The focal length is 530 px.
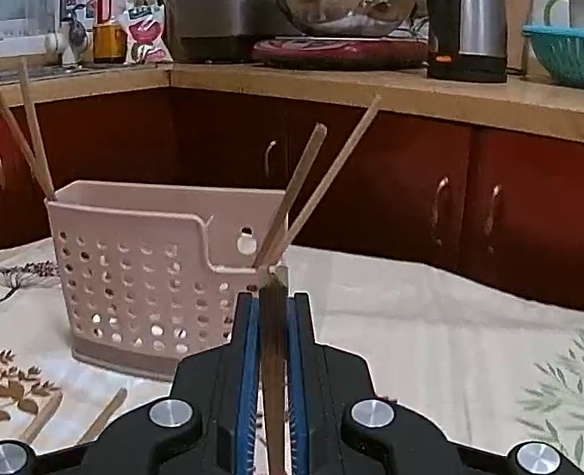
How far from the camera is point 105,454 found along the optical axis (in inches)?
2.57

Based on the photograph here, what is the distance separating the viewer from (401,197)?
2.632 feet

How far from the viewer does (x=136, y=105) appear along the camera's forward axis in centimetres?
111.0

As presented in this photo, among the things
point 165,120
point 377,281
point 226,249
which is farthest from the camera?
point 165,120

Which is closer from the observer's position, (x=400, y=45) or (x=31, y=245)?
(x=31, y=245)

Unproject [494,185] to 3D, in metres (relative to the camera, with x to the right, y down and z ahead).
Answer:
(0.282, -0.068, 0.699)

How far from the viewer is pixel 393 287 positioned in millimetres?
614

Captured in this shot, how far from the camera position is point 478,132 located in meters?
0.690

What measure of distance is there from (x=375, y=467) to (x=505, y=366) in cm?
41.4

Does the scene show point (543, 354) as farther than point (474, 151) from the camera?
No

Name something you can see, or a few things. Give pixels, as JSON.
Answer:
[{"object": "chopstick", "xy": [273, 399]}]

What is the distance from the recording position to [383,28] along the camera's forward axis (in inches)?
41.98

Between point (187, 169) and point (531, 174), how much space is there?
30.81 inches

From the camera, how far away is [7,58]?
132.7 cm

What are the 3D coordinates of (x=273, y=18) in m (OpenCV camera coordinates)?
(-0.044, -0.532, 1.217)

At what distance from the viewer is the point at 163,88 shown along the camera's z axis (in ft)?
3.733

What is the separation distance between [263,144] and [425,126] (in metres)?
0.354

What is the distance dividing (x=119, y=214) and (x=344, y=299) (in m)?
0.289
